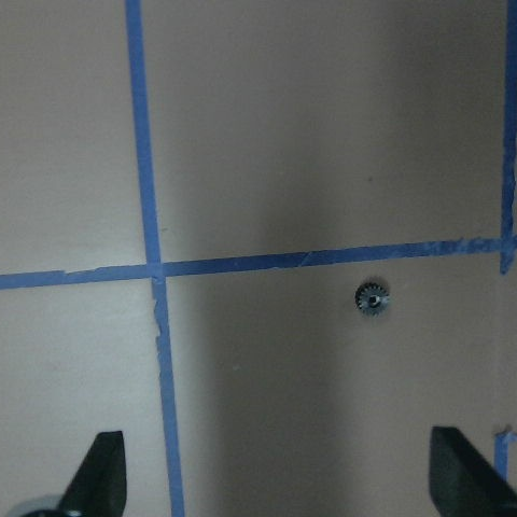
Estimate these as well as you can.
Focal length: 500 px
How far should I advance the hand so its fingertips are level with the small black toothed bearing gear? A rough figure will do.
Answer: approximately 194 millimeters
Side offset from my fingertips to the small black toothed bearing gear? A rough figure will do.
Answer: right 83 millimeters
